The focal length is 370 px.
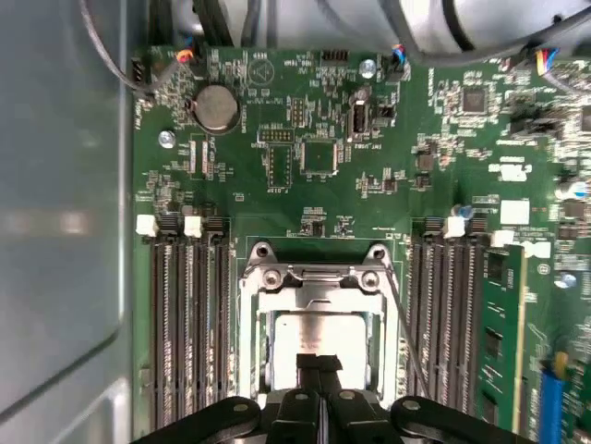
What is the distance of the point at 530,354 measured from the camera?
17.9cm

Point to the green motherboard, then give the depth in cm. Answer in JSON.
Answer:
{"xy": [305, 199], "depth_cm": 17.5}

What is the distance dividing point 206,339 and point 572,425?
0.563ft

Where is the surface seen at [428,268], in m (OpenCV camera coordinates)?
(0.063, 0.020, 0.174)

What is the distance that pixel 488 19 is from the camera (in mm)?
185

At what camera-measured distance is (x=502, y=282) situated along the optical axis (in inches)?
6.14

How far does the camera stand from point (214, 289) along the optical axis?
174 mm

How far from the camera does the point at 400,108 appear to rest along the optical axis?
174 millimetres

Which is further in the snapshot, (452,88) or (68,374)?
(452,88)

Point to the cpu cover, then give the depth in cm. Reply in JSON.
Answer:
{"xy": [256, 342], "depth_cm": 17.6}

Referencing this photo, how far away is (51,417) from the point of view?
12.0 cm

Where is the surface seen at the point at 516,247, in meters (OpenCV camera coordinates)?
(0.091, 0.008, 0.149)

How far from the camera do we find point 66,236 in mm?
128

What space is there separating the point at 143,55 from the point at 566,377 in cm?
24.8

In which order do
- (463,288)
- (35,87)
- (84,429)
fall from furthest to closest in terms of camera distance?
(463,288), (84,429), (35,87)

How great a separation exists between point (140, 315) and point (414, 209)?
0.141 m

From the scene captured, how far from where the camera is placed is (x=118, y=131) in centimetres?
16.5

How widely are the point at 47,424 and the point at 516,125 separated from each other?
0.224m
